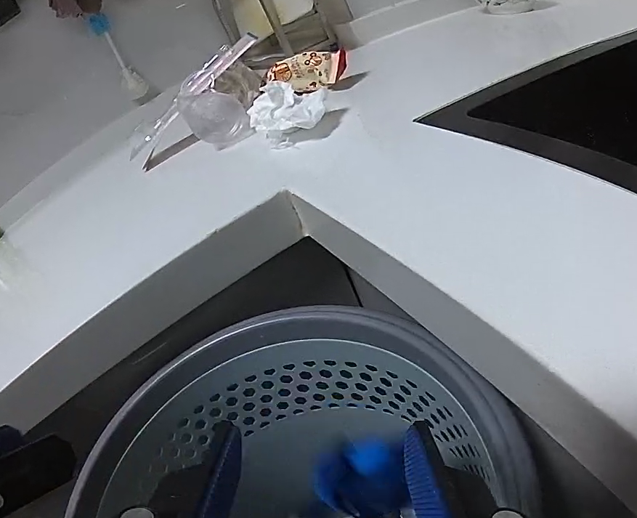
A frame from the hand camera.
Input: How much distance separates the camera from the point at column 53, row 452?
A: 270 millimetres B: 128 millimetres C: 60 millimetres D: 572 millimetres
Output: B
Input: How distant is the point at column 612, row 322 from the point at column 53, row 452?
A: 116 millimetres B: 190 millimetres
Output: B
Input: How much distance separates the camera from the blue strap near column 362, row 477?
A: 580 millimetres B: 2018 millimetres C: 1081 millimetres D: 311 millimetres
Output: D
Input: Need to know if the point at column 355, row 115 is further from the camera than the point at column 497, row 224.
A: No B: Yes
Output: B
